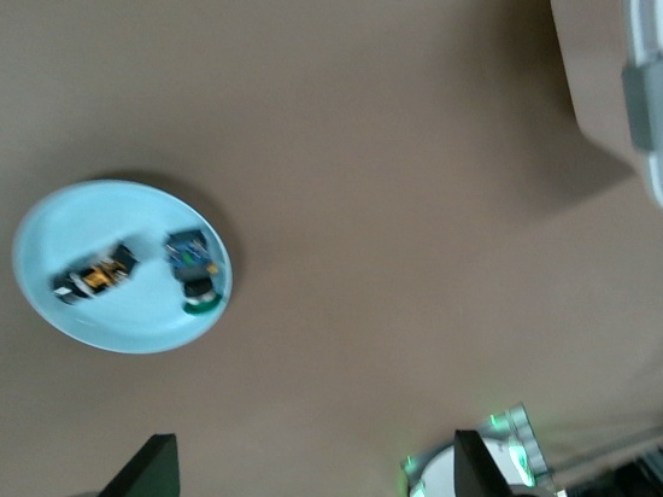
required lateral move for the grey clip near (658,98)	right
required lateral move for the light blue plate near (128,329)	left
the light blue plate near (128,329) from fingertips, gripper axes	left: 0.220 m / down: 0.035 m / forward: 0.320 m
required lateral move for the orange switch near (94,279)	left
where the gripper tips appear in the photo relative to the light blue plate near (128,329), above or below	below
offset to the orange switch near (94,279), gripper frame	left: 0.216 m / up: 0.026 m / forward: 0.251 m
